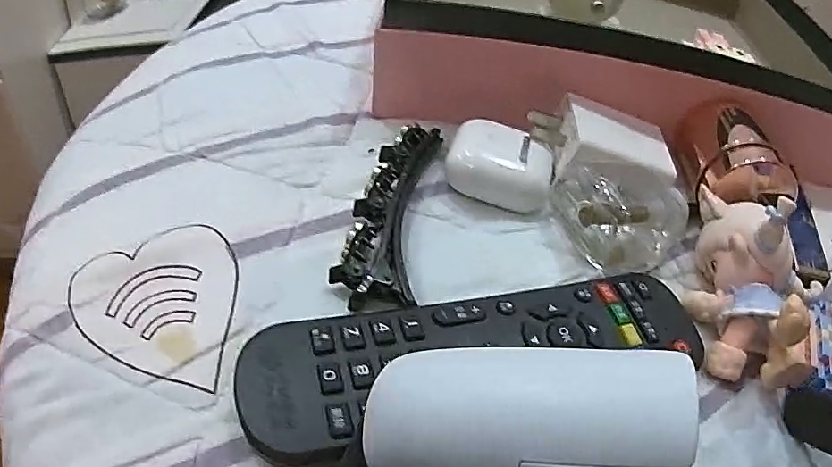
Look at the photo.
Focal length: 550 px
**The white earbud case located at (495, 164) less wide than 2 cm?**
no

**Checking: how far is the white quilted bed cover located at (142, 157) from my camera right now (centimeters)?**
About 19.7 cm from the camera.

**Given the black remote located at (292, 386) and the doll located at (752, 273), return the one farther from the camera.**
I'd go with the doll.

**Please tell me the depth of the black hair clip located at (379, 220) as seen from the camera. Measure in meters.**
About 0.191 m.

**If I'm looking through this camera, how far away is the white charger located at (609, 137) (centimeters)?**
21.9 cm.

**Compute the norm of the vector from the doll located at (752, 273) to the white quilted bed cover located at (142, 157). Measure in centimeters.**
Approximately 25.0 cm.

